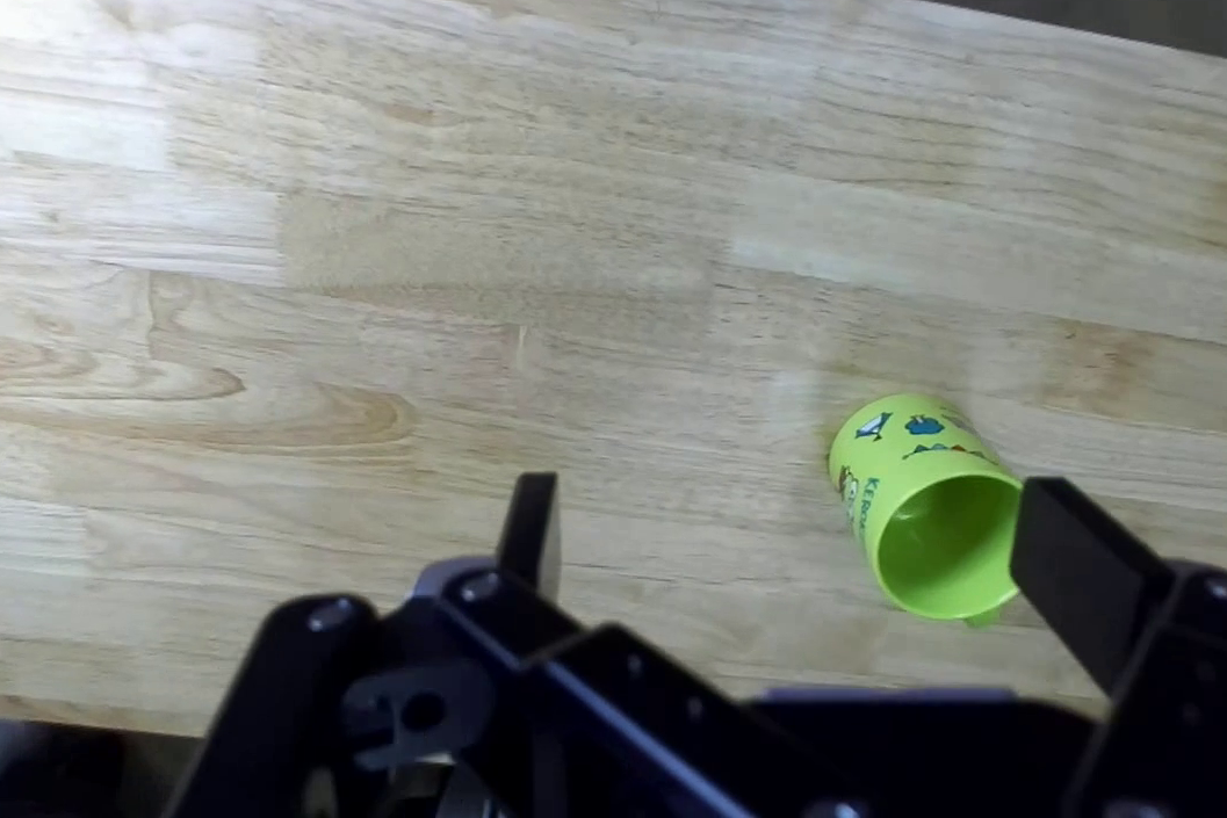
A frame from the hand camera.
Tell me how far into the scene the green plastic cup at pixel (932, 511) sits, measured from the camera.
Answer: About 0.502 m
